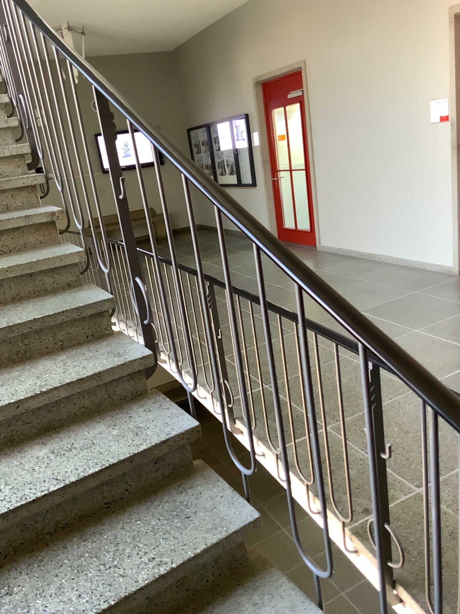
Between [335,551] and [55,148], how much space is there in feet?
7.36

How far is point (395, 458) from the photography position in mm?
1646

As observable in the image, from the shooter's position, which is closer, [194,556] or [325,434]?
[194,556]

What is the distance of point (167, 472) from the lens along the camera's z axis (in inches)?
63.3

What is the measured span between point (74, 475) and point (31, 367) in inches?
21.4

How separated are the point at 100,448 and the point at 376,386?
0.89 m

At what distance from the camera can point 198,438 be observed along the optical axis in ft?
5.31

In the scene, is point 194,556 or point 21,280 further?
point 21,280

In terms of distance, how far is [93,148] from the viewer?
1854 mm

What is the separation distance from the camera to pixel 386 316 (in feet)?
14.1

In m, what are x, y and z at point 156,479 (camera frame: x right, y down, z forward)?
(-0.23, 0.56, 1.59)

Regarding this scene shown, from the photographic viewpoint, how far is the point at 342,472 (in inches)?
78.8

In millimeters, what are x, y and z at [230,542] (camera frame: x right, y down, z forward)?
(3, 668, 1404)

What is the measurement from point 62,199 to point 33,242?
25 cm

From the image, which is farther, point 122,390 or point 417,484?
point 122,390

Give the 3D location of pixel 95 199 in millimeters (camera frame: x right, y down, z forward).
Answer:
(-515, -391, 1967)

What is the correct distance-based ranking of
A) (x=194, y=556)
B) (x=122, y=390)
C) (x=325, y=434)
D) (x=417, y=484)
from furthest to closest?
(x=325, y=434)
(x=122, y=390)
(x=417, y=484)
(x=194, y=556)

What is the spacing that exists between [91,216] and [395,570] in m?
1.78

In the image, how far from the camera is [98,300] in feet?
6.54

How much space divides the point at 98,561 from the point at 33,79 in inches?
78.4

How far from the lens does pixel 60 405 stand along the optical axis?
66.1 inches

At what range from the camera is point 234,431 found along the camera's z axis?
3104mm

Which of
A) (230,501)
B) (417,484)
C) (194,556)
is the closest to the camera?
(194,556)
